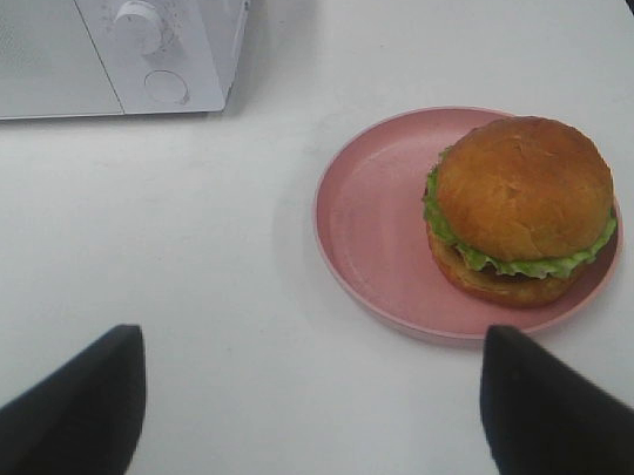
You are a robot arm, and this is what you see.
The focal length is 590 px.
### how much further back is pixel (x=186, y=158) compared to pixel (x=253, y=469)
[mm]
Around 169 mm deeper.

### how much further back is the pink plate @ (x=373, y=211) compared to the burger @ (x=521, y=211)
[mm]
Around 121 mm deeper.

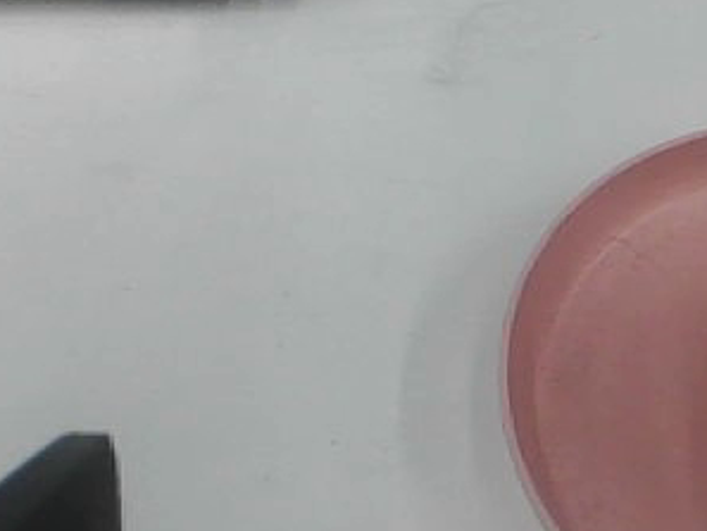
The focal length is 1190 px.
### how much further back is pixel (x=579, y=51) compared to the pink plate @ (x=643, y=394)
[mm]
Around 112 mm deeper.

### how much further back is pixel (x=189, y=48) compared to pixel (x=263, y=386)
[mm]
Around 113 mm deeper.

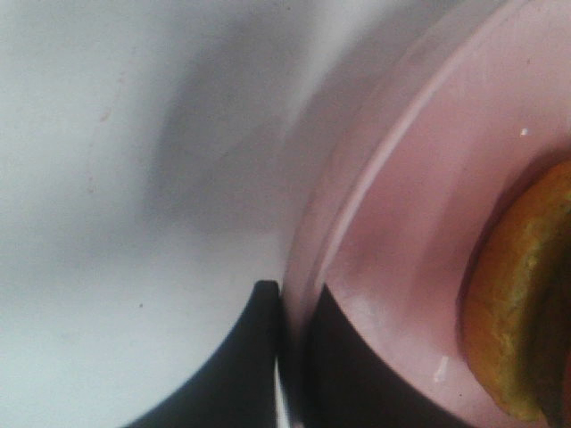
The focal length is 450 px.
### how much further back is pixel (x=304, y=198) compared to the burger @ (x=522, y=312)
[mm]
Around 29 mm deeper.

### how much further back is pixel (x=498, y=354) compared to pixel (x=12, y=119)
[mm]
Around 20 mm deeper.

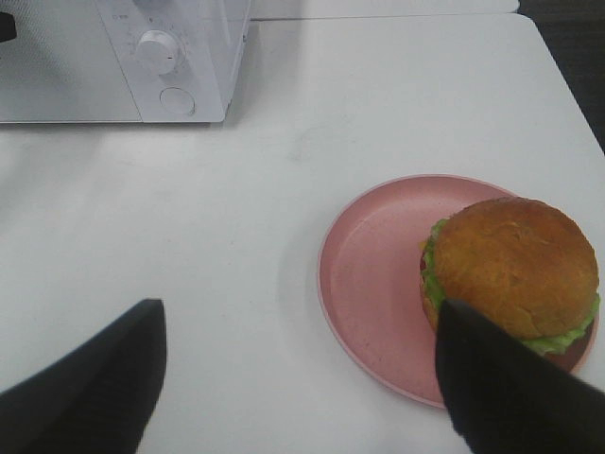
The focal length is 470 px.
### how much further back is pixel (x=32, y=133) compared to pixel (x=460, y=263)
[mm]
Around 237 mm deeper.

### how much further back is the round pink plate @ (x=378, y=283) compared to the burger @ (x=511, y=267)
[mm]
Around 101 mm deeper.

